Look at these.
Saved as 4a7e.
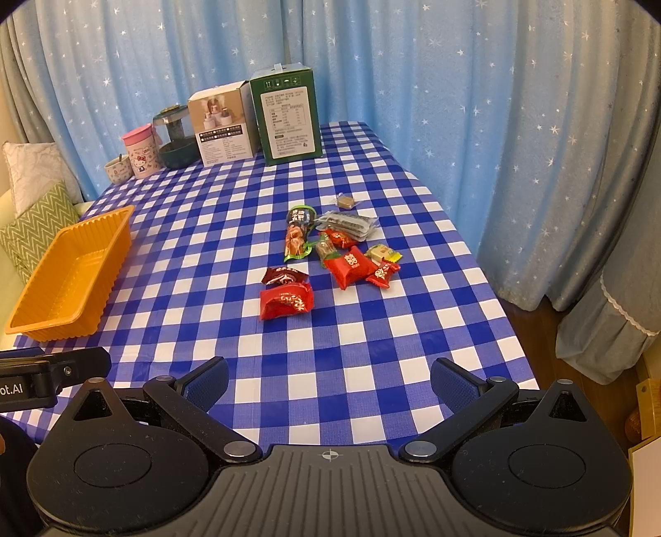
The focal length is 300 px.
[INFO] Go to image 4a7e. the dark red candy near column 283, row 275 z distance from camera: 38.4 centimetres
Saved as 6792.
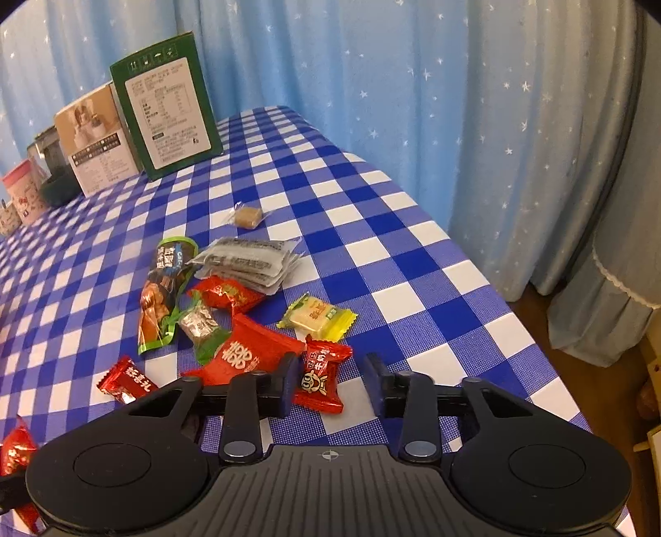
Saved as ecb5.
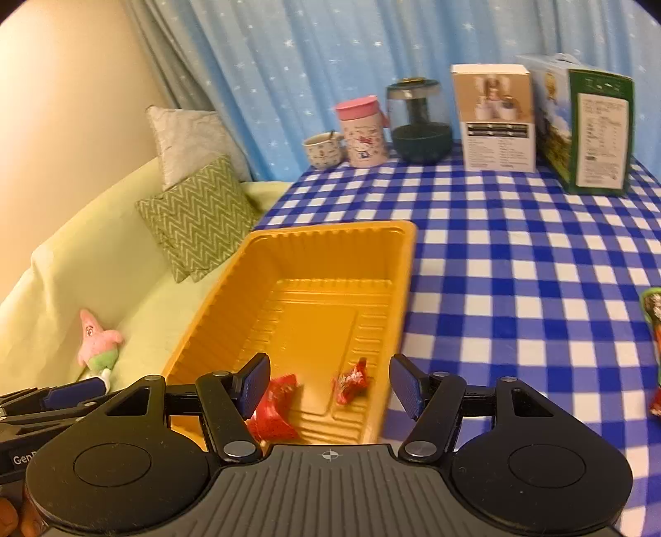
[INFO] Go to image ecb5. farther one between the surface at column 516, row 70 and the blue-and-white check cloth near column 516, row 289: The surface at column 516, row 70
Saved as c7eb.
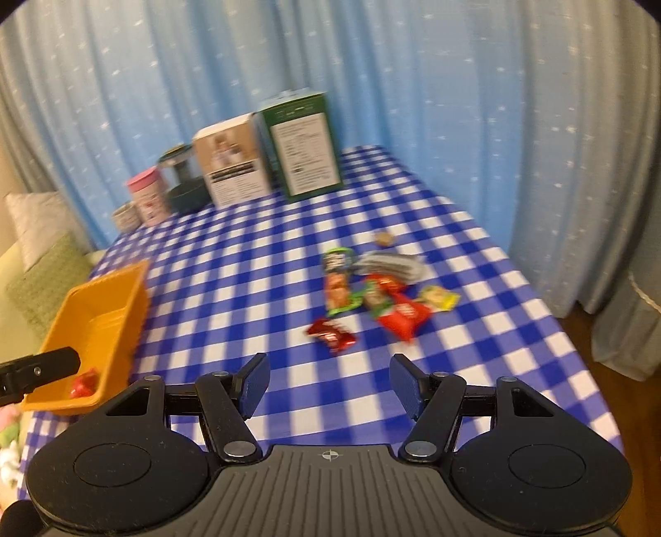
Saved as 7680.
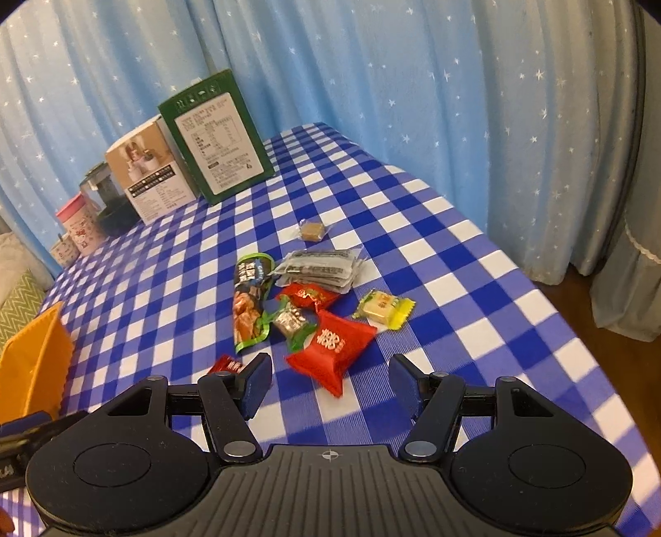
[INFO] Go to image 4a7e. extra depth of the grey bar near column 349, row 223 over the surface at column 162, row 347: 9.8 centimetres
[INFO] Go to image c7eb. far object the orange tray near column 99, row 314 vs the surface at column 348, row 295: The orange tray near column 99, row 314
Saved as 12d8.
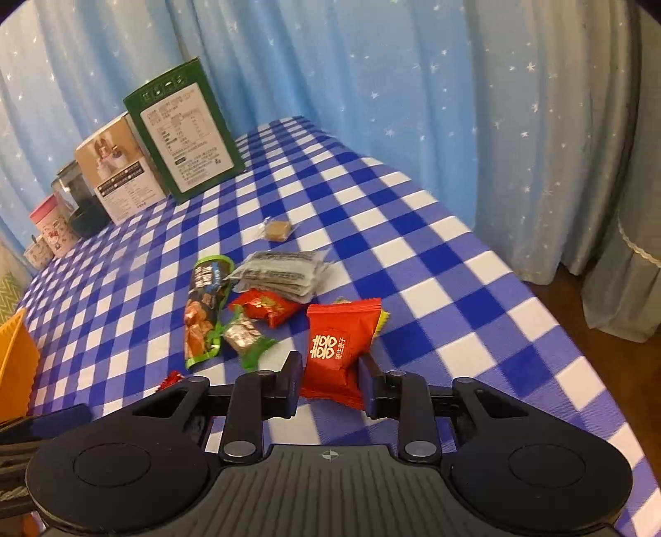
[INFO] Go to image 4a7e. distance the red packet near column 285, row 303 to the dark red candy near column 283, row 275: 5.2 centimetres
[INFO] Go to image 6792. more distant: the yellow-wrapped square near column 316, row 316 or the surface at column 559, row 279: The surface at column 559, row 279
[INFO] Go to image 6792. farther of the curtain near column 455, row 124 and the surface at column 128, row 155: The curtain near column 455, row 124
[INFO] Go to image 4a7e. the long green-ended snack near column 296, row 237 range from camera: 43.0 centimetres
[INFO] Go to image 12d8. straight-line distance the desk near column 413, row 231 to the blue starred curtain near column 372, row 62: 58.8 centimetres
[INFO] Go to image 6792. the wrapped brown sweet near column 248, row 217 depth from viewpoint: 28.3 centimetres
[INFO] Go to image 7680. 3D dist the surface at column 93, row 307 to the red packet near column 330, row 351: 44.2 centimetres
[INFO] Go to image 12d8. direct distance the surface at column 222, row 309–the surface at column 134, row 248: 25.4 centimetres
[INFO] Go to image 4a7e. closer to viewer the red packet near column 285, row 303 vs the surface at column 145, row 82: The red packet near column 285, row 303
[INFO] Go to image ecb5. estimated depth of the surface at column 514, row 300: 28.5 centimetres
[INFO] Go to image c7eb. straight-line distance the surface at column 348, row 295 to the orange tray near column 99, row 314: 48.0 centimetres
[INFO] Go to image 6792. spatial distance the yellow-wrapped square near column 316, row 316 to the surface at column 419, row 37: 74.0 centimetres
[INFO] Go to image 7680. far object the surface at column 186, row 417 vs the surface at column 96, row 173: The surface at column 96, row 173
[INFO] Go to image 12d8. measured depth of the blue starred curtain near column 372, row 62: 59.5 centimetres
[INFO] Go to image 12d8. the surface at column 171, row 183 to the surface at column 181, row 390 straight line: 44.7 centimetres
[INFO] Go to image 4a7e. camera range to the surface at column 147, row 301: 39.8 centimetres
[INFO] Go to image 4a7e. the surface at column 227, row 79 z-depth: 83.1 centimetres
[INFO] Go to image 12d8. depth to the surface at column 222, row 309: 25.9 centimetres
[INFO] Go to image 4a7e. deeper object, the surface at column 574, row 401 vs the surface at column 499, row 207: The surface at column 499, row 207
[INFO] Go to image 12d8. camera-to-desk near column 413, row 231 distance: 26.5 centimetres
